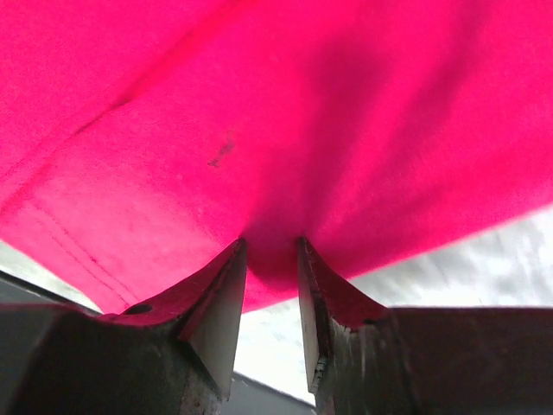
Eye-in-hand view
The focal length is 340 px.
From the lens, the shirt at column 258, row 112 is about 0.11 metres away.
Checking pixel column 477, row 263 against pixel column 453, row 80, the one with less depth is pixel column 453, row 80.
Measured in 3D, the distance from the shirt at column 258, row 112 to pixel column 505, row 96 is 0.07 metres.
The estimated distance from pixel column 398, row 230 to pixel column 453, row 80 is 0.06 metres.
